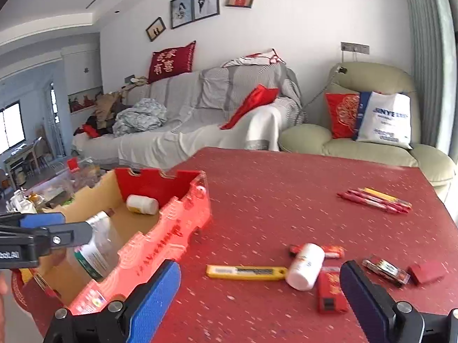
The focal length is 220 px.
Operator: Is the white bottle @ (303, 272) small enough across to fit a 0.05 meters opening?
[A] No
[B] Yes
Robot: [B]
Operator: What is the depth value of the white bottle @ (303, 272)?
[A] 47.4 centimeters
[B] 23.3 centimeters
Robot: [B]
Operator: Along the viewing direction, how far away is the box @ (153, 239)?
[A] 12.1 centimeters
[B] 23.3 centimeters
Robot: [B]
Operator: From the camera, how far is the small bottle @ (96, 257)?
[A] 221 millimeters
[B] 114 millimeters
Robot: [A]
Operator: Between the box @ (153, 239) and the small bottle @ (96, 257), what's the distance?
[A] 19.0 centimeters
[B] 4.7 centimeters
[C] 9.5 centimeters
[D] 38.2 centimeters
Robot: [C]
